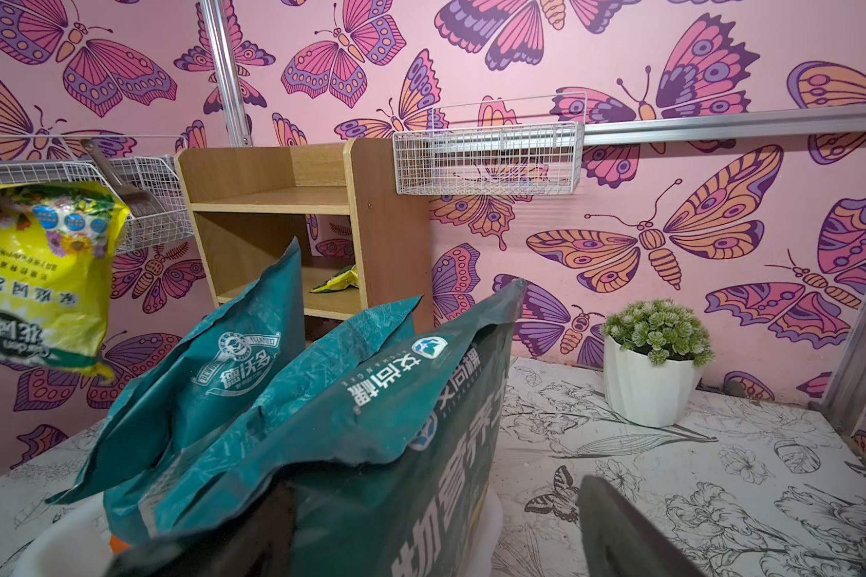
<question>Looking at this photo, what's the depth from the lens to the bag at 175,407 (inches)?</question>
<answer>9.9 in</answer>
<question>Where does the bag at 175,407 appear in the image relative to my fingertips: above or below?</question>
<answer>above</answer>
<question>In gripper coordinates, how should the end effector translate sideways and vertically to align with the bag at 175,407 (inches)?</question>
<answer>left 7.5 in and down 3.5 in</answer>
